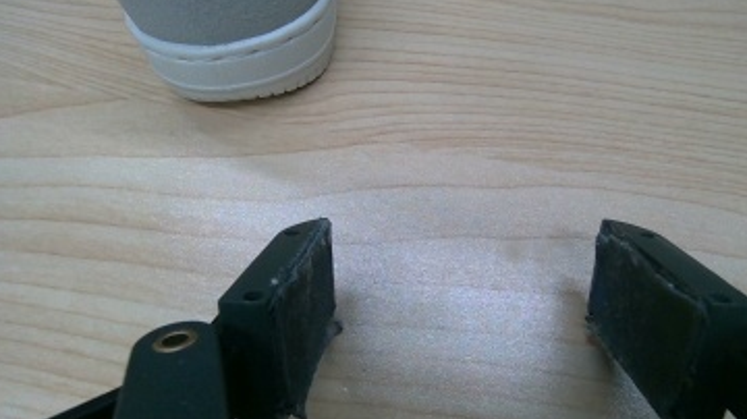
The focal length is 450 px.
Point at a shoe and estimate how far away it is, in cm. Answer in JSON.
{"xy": [235, 44], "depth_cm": 11.9}
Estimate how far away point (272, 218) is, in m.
0.120
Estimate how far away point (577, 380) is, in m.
0.101
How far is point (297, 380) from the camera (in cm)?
7.3
